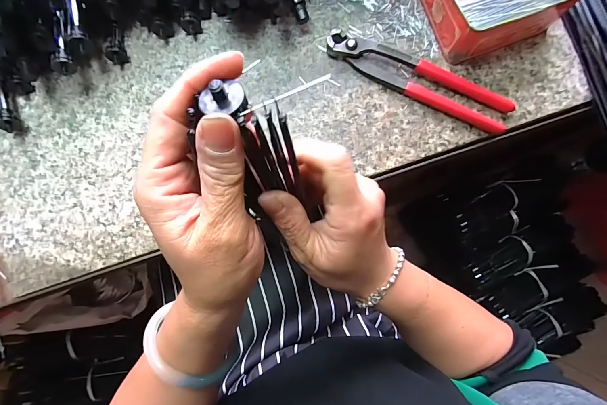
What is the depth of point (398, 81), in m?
0.304
